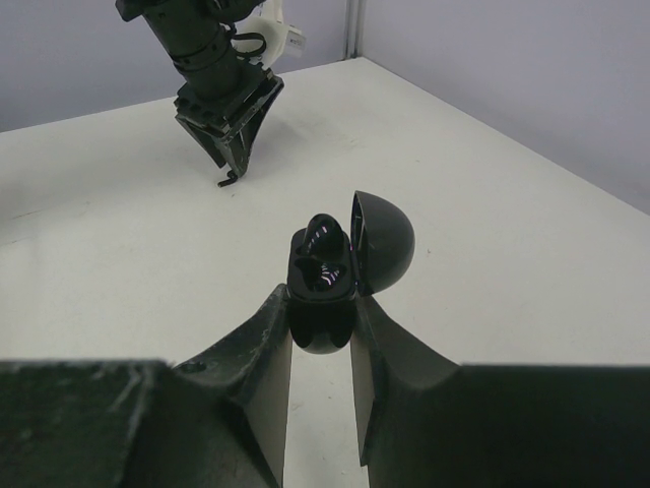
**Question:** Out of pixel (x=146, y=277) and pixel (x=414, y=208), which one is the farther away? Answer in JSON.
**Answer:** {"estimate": "pixel (x=414, y=208)"}

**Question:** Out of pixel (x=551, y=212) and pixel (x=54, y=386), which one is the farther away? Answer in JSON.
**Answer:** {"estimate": "pixel (x=551, y=212)"}

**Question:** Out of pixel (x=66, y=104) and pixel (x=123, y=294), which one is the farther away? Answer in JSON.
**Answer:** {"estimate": "pixel (x=66, y=104)"}

